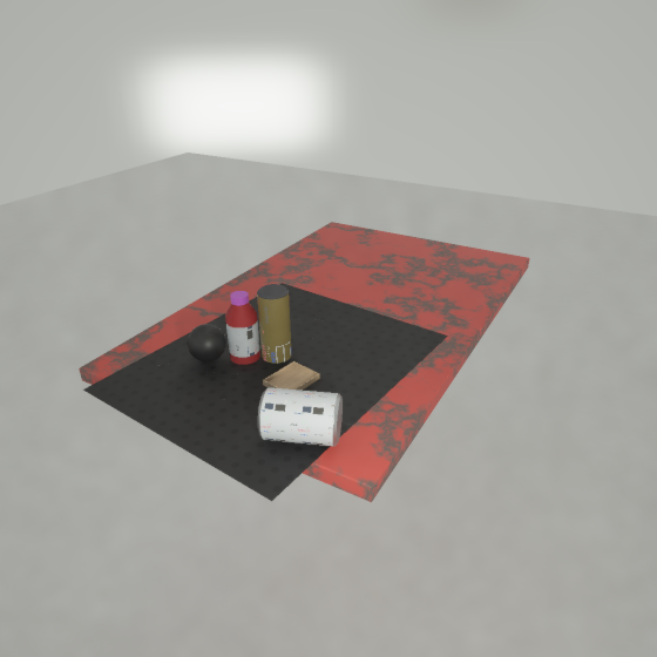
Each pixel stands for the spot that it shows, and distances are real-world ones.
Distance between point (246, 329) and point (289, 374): 10.6cm
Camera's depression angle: 30 degrees
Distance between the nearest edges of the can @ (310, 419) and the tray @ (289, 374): 5.4cm
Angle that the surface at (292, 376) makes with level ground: 1 degree
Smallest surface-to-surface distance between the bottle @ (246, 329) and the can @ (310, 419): 16.0cm
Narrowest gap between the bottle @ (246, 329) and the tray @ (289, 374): 6.3cm
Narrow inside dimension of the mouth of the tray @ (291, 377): 5.6cm
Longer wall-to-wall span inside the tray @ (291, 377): 7.1cm
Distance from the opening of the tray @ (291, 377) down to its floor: 0.8cm
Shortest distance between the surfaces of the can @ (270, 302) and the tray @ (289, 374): 1.7cm
